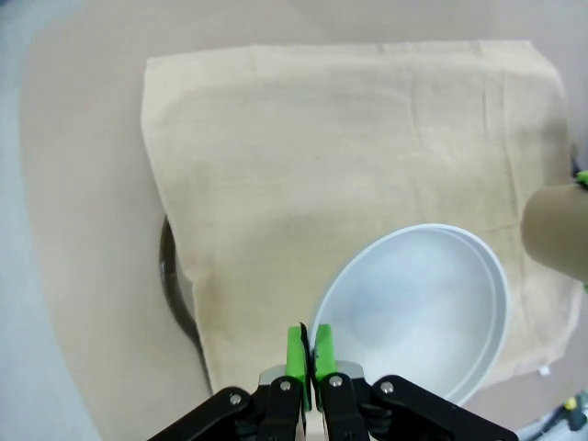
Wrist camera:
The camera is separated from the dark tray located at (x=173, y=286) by 254 millimetres.
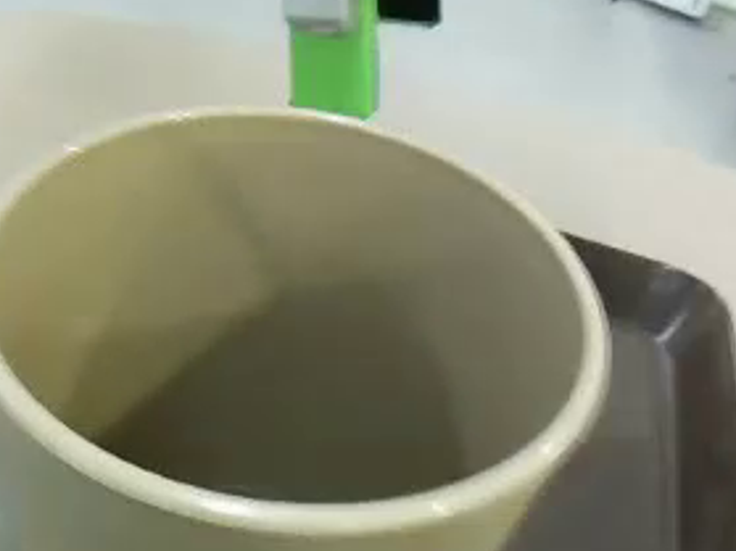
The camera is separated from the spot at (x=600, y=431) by 340 millimetres.
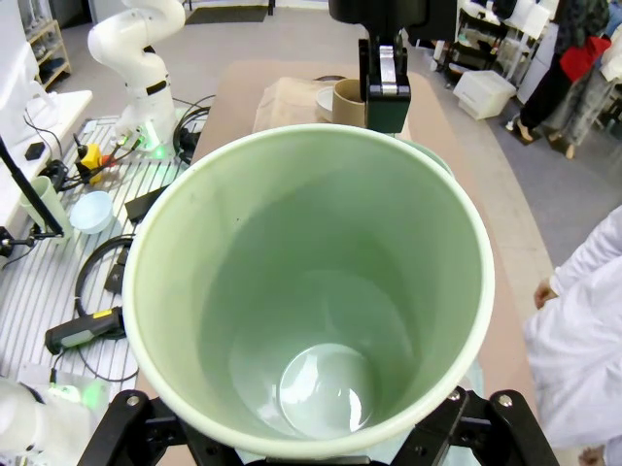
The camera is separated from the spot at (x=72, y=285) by 644 millimetres.
